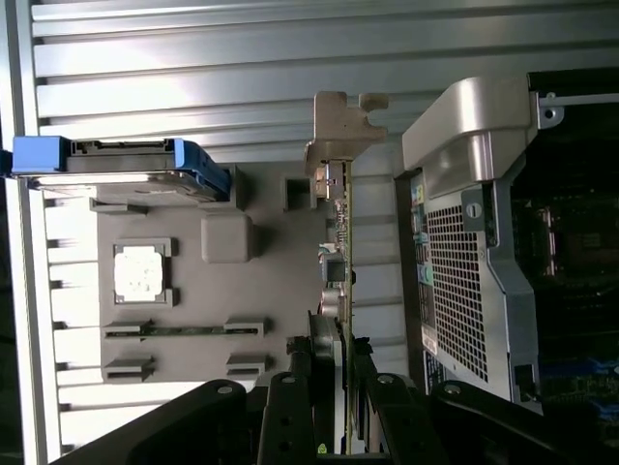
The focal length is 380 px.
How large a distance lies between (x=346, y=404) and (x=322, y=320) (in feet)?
0.119

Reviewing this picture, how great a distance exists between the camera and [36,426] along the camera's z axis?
1.198ft

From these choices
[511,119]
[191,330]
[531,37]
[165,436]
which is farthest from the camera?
[531,37]

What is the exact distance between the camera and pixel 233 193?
32.7 centimetres

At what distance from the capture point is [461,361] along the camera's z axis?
0.269m

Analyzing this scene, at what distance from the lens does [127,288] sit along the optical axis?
1.139 ft

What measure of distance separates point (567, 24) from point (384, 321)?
1.126 ft

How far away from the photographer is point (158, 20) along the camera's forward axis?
37.2cm

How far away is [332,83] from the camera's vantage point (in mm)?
373

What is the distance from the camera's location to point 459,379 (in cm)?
27.1

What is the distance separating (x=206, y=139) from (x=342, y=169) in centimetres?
26.3

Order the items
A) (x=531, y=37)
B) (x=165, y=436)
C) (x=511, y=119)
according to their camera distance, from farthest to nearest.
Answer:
1. (x=531, y=37)
2. (x=511, y=119)
3. (x=165, y=436)

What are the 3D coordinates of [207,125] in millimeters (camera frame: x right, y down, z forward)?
(-99, -110, 373)

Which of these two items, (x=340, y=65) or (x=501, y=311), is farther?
(x=340, y=65)

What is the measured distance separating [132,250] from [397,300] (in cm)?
25.4

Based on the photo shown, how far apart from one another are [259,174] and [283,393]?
28.9 centimetres

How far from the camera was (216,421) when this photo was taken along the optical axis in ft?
0.309

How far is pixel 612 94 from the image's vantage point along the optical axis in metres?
0.205

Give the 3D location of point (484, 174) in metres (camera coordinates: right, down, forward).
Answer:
(0.098, -0.035, 0.211)

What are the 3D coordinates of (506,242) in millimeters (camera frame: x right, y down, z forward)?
(114, 3, 219)

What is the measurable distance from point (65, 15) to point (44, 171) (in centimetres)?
26.2

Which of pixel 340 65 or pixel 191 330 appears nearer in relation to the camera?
pixel 191 330

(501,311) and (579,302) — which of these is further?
(579,302)
